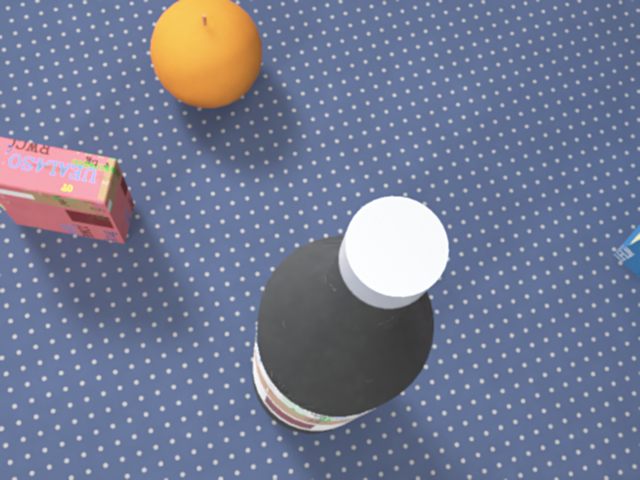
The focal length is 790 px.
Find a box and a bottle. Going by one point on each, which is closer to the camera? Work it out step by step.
Box: pixel (64, 191), depth ≈ 45.0 cm
Bottle: pixel (349, 318), depth ≈ 26.6 cm
Depths: 26.6 < 45.0
Answer: bottle
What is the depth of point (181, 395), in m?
0.503
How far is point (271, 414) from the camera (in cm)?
48.3
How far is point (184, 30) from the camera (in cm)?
50.2
